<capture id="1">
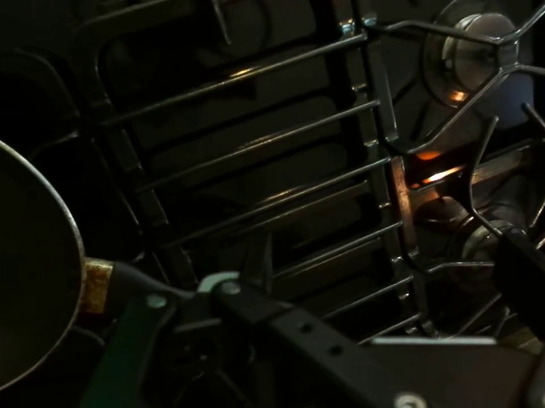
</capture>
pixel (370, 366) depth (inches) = 3
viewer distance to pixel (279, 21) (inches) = 13
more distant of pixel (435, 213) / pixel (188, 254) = pixel (435, 213)
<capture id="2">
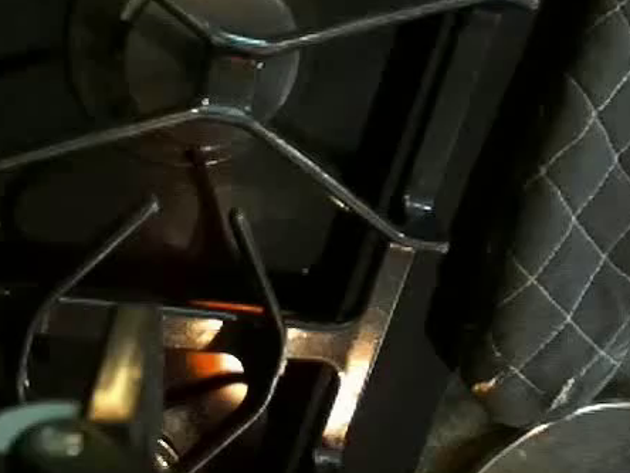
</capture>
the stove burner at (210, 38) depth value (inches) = 14
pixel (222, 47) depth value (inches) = 14
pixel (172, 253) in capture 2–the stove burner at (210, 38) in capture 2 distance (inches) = 4
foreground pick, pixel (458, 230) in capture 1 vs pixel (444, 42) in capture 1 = pixel (444, 42) in capture 1
